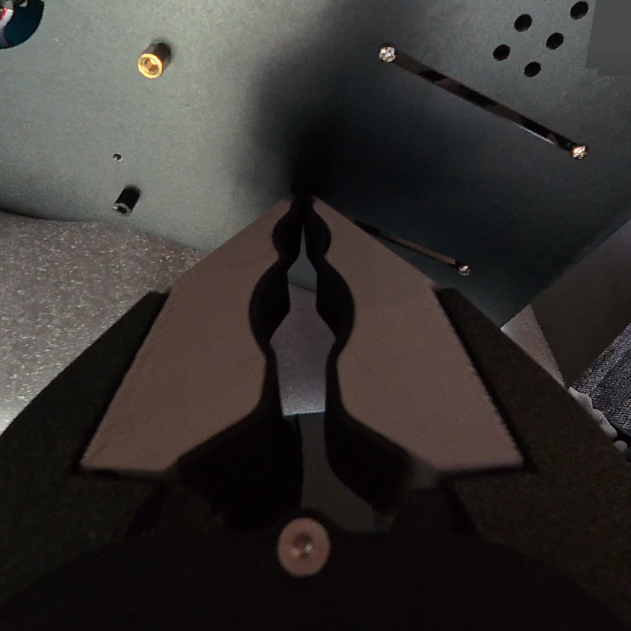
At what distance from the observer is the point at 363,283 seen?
0.321 ft

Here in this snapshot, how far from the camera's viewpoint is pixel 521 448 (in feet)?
0.23

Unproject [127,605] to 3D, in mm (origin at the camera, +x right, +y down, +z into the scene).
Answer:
(-19, 28, 52)

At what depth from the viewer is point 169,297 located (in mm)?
93

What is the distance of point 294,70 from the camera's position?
0.11m

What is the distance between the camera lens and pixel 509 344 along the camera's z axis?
0.280ft

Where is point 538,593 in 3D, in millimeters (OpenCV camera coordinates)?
(23, 27, 54)

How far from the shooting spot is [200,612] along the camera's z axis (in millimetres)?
52

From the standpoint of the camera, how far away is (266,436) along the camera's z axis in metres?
0.07

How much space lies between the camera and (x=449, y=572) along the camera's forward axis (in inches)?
2.16

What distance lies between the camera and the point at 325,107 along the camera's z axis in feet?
0.38

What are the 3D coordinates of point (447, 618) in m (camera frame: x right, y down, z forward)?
(0.013, 0.029, 0.052)
